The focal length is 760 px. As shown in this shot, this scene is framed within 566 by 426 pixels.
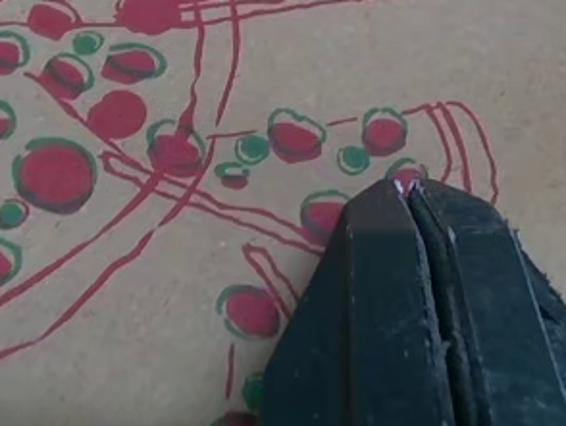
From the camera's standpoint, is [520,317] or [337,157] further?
[337,157]

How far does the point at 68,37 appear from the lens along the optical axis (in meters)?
0.108

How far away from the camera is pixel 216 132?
0.344 ft

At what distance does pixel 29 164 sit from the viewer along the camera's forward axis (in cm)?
9.9

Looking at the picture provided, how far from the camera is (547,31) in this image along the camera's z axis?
0.123 meters

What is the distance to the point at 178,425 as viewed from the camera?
3.48 inches

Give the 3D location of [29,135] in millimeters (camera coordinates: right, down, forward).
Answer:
(-33, -10, 101)

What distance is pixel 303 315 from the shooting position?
72 mm

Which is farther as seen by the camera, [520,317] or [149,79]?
[149,79]

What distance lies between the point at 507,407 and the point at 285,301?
1.60 inches

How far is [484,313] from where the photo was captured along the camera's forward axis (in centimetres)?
6.6

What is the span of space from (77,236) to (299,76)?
0.039 meters

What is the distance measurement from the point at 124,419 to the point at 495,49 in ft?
0.254

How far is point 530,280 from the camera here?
7.0cm

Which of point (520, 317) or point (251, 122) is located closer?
point (520, 317)

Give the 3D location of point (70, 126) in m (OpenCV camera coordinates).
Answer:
(-0.028, -0.012, 0.102)

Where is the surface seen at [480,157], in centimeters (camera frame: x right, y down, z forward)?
(2.9, -0.8, 11.1)

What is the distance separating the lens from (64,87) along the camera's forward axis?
104mm

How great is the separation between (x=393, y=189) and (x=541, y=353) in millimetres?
26

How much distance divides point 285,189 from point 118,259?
23 millimetres

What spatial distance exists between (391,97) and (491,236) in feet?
0.140
